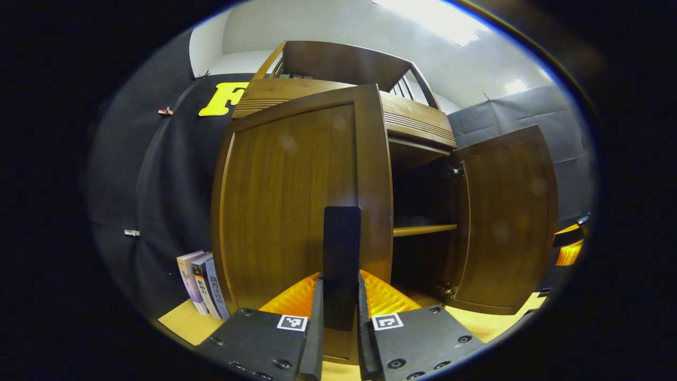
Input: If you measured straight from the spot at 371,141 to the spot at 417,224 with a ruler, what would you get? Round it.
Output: 48 centimeters
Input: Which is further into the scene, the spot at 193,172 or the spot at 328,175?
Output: The spot at 193,172
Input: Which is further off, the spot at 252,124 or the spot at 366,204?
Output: The spot at 252,124
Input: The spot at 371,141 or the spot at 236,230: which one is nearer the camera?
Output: The spot at 371,141
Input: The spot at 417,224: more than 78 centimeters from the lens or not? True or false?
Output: False
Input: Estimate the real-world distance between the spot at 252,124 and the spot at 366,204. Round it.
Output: 23 centimeters
